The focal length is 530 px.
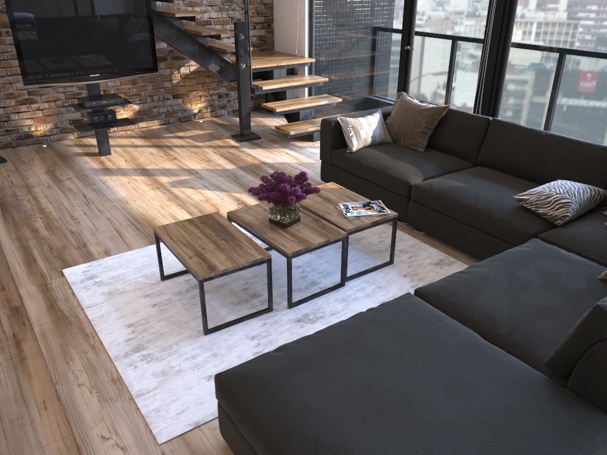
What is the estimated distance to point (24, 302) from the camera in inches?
116

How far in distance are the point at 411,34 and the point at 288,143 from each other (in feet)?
5.38

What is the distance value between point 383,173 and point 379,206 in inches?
27.2

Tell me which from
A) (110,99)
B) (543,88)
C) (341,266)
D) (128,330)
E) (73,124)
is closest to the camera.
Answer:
(128,330)

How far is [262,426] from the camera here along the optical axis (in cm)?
170

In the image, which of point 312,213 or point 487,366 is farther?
point 312,213

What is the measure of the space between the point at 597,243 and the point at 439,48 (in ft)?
8.69

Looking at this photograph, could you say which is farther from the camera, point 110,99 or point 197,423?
point 110,99

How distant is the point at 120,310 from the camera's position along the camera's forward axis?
2.87m

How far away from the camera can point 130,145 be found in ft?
18.4

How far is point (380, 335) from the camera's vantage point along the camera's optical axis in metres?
2.08

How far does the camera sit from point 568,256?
8.71ft

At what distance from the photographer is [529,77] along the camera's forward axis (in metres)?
4.12

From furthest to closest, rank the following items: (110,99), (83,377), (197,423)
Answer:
(110,99)
(83,377)
(197,423)

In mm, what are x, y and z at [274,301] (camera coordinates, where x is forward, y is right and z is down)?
(2946, -164, 368)

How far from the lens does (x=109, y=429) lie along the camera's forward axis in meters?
2.13

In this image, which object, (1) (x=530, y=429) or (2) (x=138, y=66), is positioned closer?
(1) (x=530, y=429)

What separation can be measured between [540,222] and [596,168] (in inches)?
24.0

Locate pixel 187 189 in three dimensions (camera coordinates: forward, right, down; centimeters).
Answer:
(446, -99, -39)

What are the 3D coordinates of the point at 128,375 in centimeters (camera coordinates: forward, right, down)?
(240, -80, 64)

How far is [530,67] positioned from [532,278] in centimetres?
234

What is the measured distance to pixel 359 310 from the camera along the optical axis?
2.86 metres

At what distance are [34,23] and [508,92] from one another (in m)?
3.97
